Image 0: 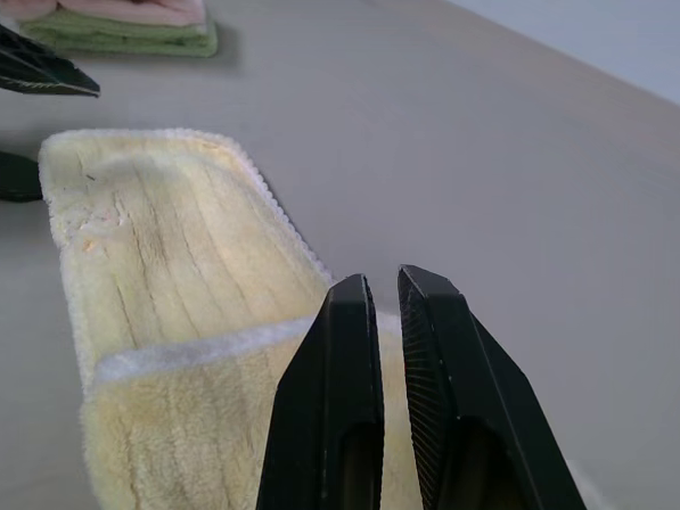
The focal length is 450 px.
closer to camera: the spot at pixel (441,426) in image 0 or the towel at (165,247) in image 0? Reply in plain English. the spot at pixel (441,426) in image 0
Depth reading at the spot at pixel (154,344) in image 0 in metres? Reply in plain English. Its depth is about 0.169 meters.
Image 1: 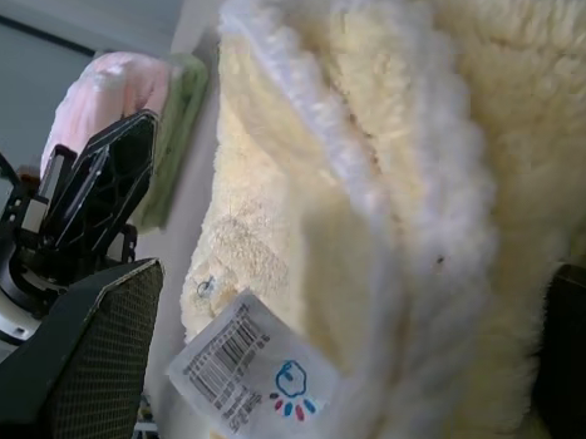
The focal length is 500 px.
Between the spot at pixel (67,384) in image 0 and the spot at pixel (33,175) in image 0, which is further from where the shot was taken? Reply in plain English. My answer is the spot at pixel (33,175) in image 0.
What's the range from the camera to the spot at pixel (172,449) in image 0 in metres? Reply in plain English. 0.128 meters or so.
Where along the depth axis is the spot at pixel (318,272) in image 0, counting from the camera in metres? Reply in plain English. The depth is 0.223 meters.
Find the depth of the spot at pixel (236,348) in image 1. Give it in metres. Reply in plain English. Roughly 0.080 meters.
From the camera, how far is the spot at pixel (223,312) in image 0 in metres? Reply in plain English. About 0.190 meters.
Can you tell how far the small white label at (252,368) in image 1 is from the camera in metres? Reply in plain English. The small white label at (252,368) in image 1 sits about 0.077 meters away.
